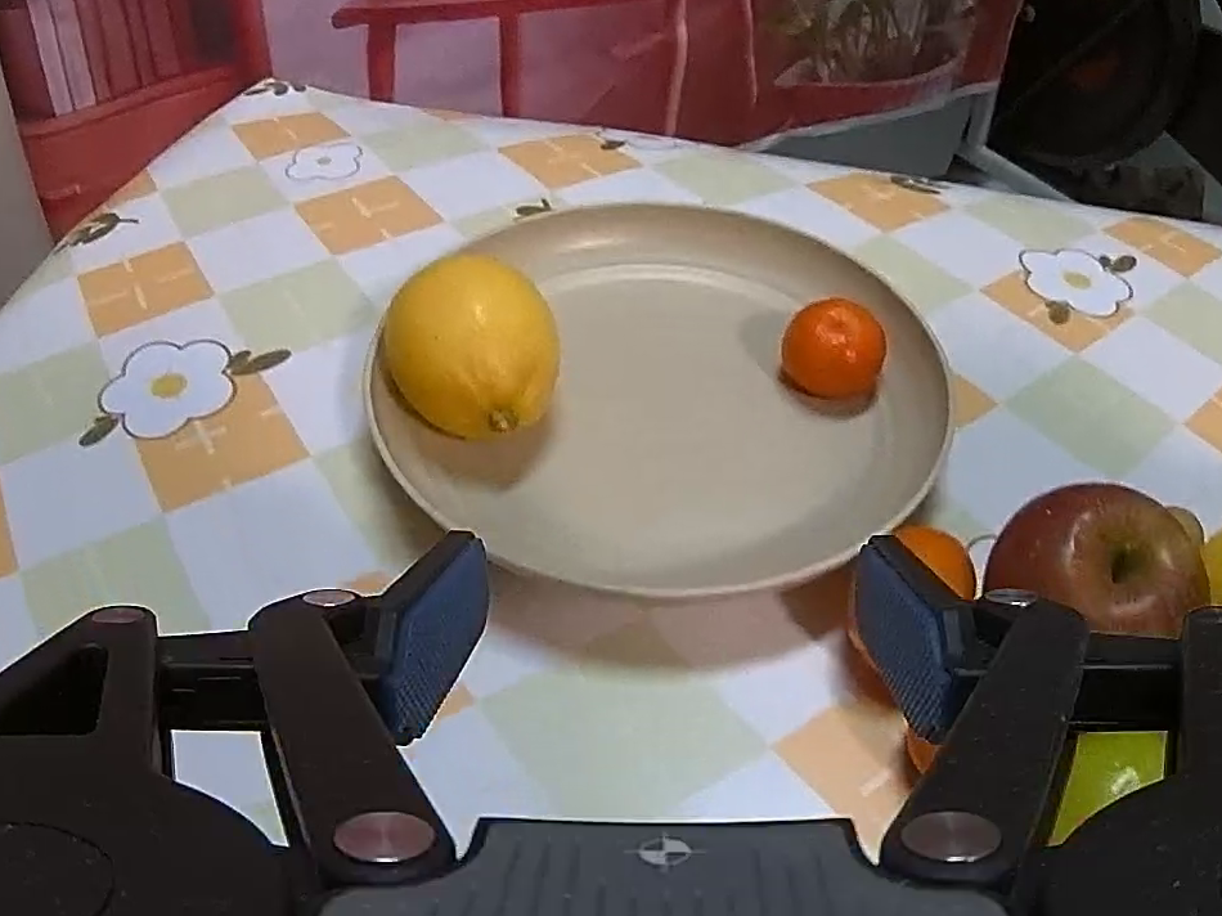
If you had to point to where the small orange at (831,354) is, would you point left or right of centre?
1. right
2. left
1
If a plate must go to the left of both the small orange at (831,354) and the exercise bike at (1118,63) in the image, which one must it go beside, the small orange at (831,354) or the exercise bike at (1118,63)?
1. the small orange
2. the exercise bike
1
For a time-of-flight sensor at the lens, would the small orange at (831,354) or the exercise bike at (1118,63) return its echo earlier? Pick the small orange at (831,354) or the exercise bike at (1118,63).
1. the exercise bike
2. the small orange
2
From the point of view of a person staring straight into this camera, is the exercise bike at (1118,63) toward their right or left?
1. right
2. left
2
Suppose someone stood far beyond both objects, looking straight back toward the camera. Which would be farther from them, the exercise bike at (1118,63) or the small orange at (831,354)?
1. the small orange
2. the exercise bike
1
